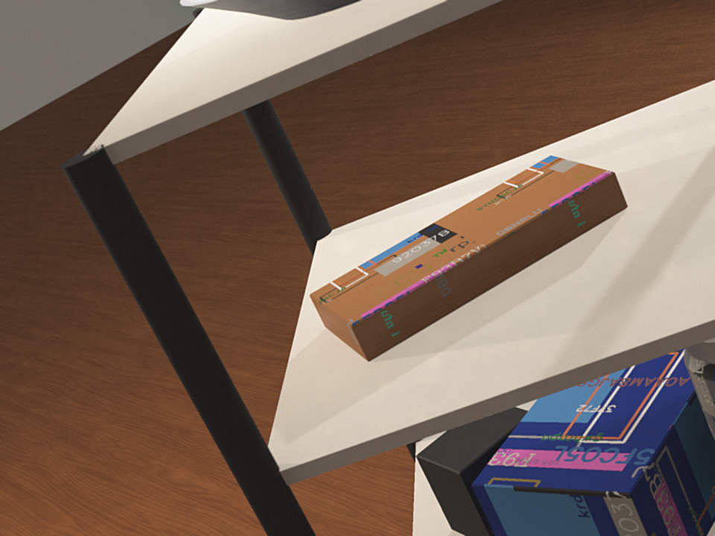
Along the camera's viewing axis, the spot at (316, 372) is fifty-eight centimetres out.
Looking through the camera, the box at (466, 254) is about fifty-eight centimetres away.
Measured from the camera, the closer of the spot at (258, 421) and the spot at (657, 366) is the spot at (657, 366).
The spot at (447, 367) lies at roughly fifty-three centimetres from the camera.
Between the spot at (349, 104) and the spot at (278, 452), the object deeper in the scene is the spot at (349, 104).
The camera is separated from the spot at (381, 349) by fifty-seven centimetres.
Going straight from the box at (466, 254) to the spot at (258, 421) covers one hundred thirteen centimetres.
